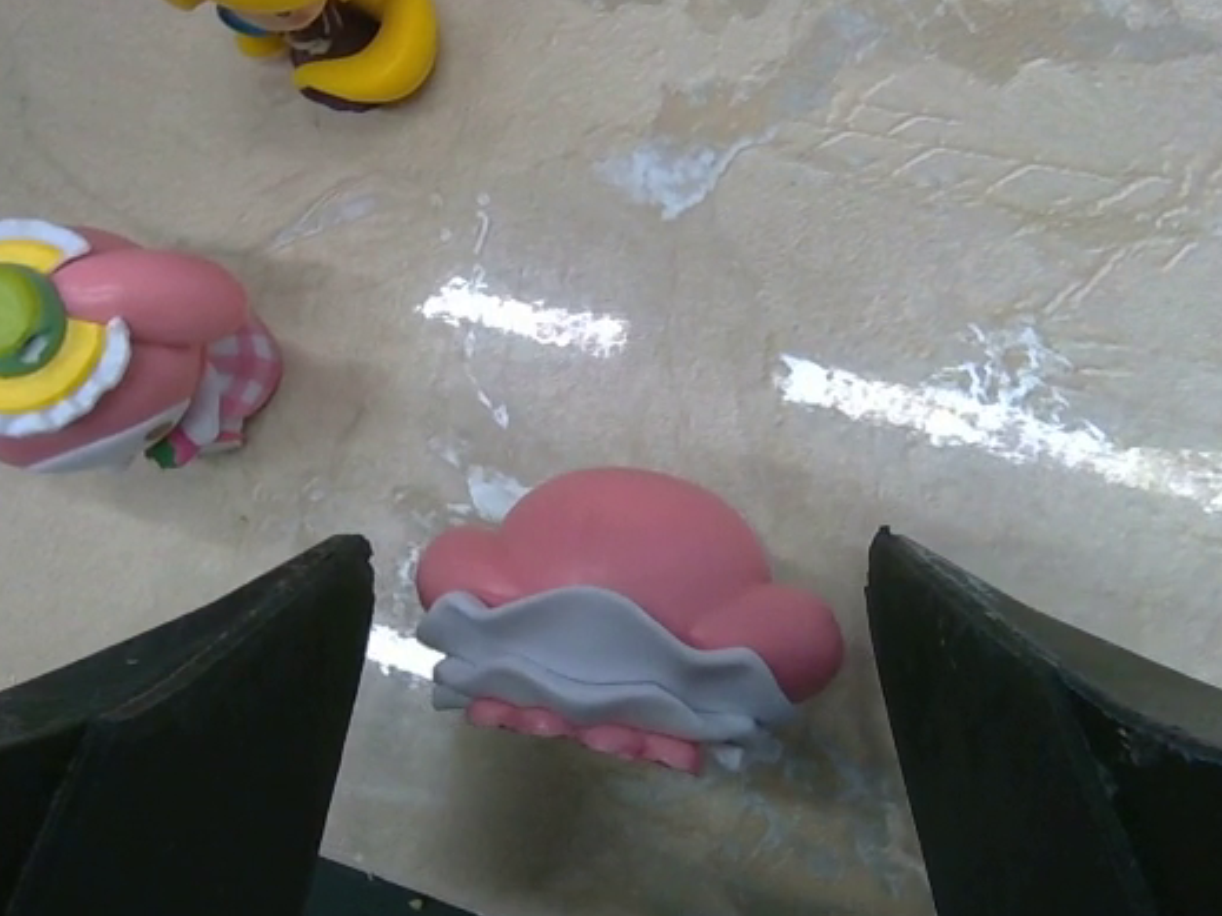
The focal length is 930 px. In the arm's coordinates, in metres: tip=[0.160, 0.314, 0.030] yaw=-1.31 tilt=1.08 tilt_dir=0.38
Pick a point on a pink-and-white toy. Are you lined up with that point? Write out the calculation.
Pink-and-white toy: at (48, 344)
Spot straight below the gripper: (615, 559)
Offset right in the image: about -0.074 m
Offset up in the image: about 0.028 m
Image right, in the arm's axes = (cos(yaw), sin(yaw)) = (cos(-1.31), sin(-1.31)) = (0.258, -0.966)
Image up, in the arm's axes = (-sin(yaw), cos(yaw)) = (0.966, 0.258)
Move = offset right * image right + offset up * image up = -0.074 * (0.258, -0.966) + 0.028 * (0.966, 0.258) = (0.008, 0.079) m
Goal = tip + move = (0.160, 0.314) + (0.008, 0.079) = (0.168, 0.393) m
Length of the move = sqrt(0.008^2 + 0.079^2) = 0.079 m
Lined up (within 0.02 m)? 0.079 >= 0.02, so no
